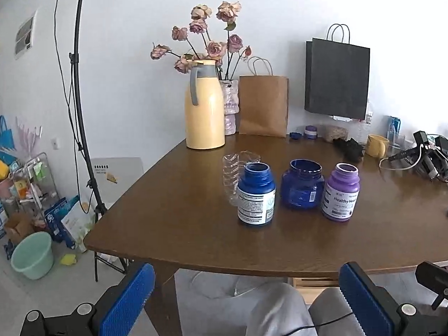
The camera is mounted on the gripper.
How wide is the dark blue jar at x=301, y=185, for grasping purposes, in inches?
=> 3.2 inches.
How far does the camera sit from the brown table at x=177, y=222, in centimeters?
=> 37.1 centimeters.
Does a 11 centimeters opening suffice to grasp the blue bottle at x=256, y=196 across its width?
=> Yes.
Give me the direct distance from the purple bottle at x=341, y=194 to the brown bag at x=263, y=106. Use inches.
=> 24.6 inches.
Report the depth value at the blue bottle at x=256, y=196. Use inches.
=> 13.2 inches.
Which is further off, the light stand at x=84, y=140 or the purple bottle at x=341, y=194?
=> The light stand.
